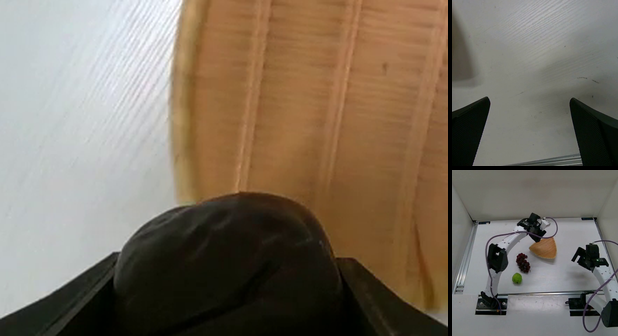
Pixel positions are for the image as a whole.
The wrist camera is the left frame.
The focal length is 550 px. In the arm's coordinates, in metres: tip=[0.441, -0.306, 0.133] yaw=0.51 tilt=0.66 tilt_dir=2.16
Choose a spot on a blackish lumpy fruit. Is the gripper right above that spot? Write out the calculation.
Blackish lumpy fruit: pixel (222, 314)
Spot straight below the gripper: (233, 268)
Gap right in the image ≈ 0.002 m
Gap up in the image ≈ 0.004 m
Image right, in the arm's axes = (cos(yaw), sin(yaw)) = (cos(0.51), sin(0.51)) = (0.873, 0.488)
Image up, in the arm's axes = (-sin(yaw), cos(yaw)) = (-0.488, 0.873)
Move = gap right * image right + gap up * image up = 0.002 * (0.873, 0.488) + 0.004 * (-0.488, 0.873) = (0.000, 0.004) m
Goal = tip + move = (0.441, -0.306) + (0.000, 0.004) = (0.441, -0.302) m
Distance to move = sqrt(0.000^2 + 0.004^2) = 0.004 m
Lined up (within 0.02 m)? 0.004 < 0.02, so yes
